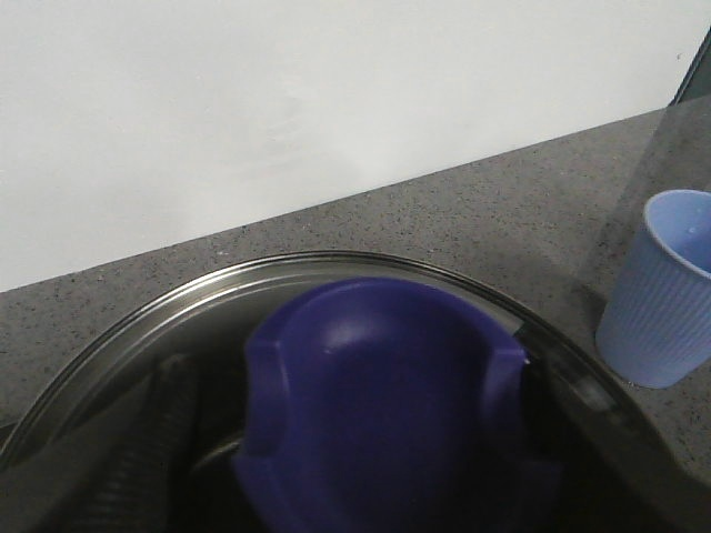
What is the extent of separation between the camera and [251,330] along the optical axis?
0.581ft

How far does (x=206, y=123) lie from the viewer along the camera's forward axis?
1.120 feet

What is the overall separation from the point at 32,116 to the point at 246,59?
0.119 m

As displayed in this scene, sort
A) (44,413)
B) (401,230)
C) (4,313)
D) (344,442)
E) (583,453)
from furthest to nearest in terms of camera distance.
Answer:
1. (401,230)
2. (4,313)
3. (44,413)
4. (344,442)
5. (583,453)

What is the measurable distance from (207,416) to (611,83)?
1.786 ft

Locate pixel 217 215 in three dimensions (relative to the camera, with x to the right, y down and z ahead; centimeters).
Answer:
(-10.0, -2.1, 39.4)

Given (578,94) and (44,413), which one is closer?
(44,413)

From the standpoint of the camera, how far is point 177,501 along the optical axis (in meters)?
0.100

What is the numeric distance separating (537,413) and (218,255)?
317 millimetres

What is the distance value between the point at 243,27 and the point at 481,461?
0.284 m

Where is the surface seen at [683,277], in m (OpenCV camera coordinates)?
(0.167, 0.017, 0.281)

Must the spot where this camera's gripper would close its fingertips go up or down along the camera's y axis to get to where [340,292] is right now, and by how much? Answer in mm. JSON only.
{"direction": "up", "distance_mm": 23}

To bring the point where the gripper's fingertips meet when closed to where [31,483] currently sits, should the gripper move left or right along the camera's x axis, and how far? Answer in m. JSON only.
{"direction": "left", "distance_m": 0.039}

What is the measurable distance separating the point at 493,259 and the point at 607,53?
0.253 m

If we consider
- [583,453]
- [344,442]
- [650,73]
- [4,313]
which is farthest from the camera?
[650,73]

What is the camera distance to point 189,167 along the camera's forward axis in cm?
35.5

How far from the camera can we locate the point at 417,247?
41.9cm

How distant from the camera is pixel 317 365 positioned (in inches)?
4.35

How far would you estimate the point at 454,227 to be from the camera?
44.1cm

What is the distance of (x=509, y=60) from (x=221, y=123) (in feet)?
0.818

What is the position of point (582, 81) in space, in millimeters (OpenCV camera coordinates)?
(218, -157, 531)

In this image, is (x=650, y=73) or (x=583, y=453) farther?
(x=650, y=73)

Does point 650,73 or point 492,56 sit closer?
point 492,56

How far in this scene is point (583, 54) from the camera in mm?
504

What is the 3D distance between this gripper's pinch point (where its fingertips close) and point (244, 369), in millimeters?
65

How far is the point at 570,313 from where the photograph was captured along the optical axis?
0.387 m

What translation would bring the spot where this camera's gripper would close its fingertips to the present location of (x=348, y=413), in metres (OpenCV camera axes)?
(-0.001, 0.000, -0.009)
